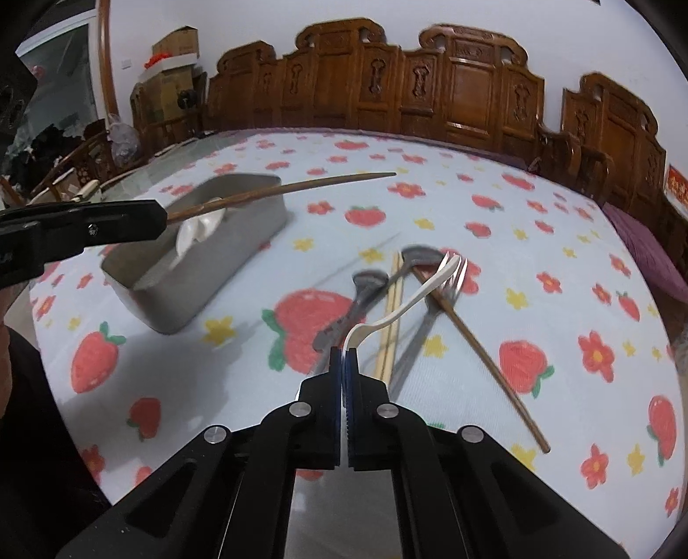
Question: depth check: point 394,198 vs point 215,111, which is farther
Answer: point 215,111

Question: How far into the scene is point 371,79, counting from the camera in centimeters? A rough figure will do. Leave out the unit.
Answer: 108

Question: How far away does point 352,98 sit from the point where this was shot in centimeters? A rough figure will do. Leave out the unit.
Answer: 117

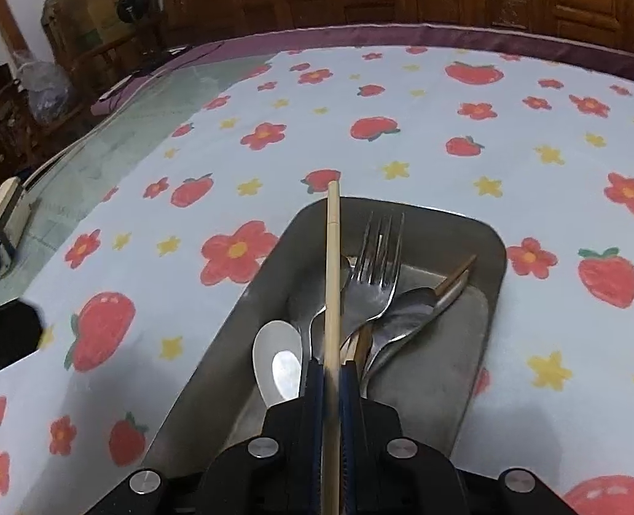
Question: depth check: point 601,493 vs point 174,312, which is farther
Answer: point 174,312

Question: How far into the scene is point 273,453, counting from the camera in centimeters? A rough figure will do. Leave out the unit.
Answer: 7

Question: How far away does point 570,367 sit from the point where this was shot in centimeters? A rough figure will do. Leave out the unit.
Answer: 17

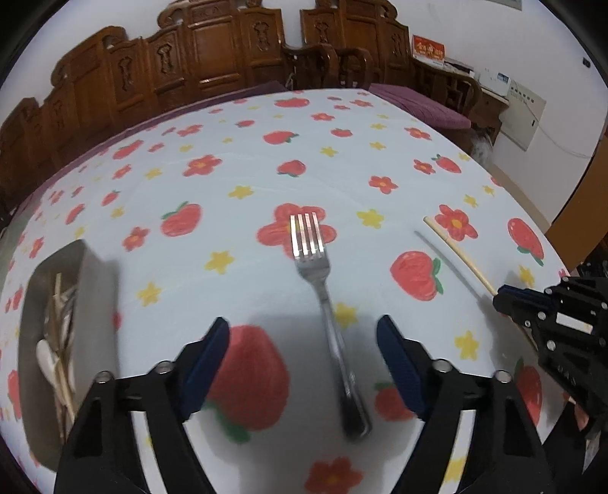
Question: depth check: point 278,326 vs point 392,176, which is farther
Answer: point 392,176

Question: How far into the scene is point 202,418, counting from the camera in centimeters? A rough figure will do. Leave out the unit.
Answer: 12

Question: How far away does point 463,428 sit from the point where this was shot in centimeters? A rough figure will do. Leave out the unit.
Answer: 11

